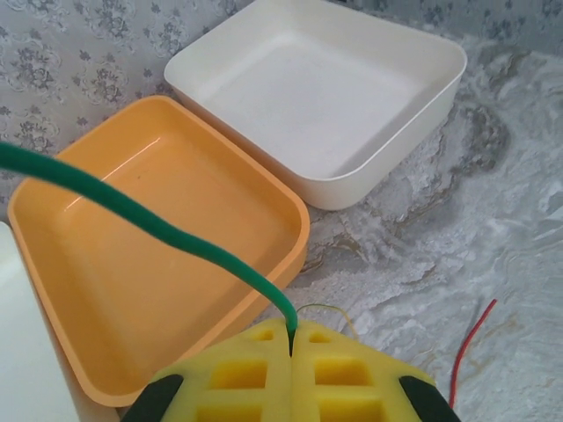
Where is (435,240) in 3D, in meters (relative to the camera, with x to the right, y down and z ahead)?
(0.155, 0.030, 0.357)

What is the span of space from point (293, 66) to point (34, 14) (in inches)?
13.54

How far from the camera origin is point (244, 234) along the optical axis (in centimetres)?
40.6

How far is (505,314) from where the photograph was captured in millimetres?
306

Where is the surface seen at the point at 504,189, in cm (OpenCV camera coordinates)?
(23.7, -2.4, 37.1)

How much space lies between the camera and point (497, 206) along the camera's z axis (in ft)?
1.19

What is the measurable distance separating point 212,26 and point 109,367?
0.49 meters

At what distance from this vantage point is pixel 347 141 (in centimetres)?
45.0

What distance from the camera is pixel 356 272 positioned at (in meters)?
0.36

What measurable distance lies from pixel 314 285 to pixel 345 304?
0.04 meters

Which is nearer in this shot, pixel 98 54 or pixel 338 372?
pixel 338 372

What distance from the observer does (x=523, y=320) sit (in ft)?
0.99

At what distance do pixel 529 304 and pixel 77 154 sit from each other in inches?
21.63

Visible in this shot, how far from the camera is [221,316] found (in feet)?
1.18

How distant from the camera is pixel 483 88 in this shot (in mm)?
455

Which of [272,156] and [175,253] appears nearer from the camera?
[272,156]

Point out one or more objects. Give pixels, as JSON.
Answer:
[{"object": "green cable", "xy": [167, 230]}, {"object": "red cable", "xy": [467, 339]}]
